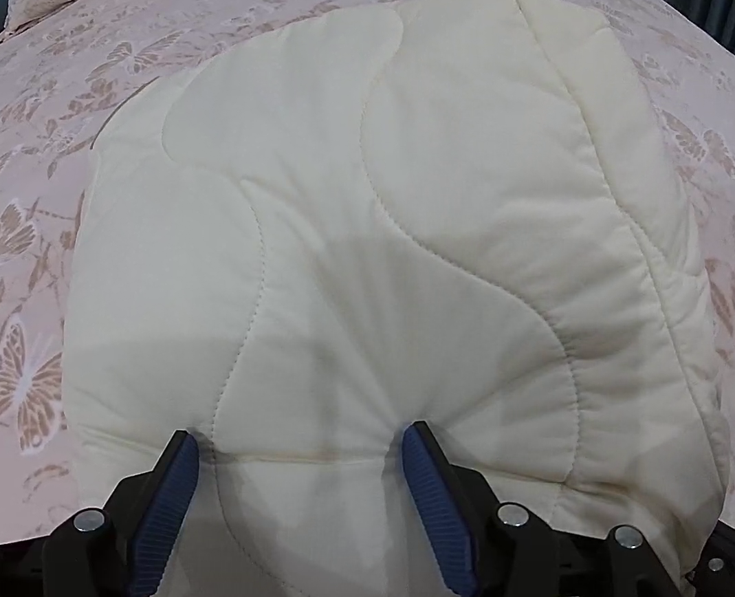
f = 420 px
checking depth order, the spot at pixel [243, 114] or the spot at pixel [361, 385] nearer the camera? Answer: the spot at pixel [361, 385]
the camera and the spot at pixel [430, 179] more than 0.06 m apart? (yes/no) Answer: yes
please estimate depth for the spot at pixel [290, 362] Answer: 0.115 m
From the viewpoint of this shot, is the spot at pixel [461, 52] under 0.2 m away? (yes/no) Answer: yes
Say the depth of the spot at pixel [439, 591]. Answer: 0.099 m
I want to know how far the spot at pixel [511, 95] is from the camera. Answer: 0.117 m
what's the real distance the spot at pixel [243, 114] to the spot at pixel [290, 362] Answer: 0.091 m
